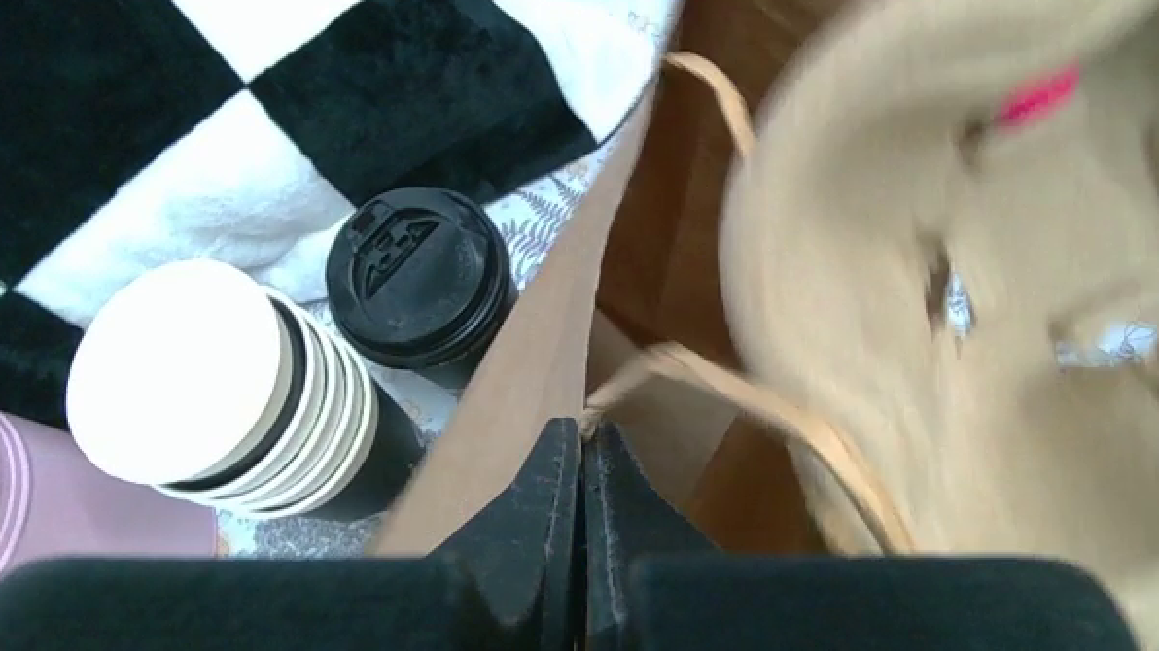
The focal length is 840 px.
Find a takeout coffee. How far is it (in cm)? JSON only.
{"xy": [228, 409], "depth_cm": 30.5}
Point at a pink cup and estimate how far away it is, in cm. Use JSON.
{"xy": [61, 512], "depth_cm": 37.8}
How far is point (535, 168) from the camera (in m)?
0.53
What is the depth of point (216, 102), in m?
0.42
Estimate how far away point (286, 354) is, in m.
0.32
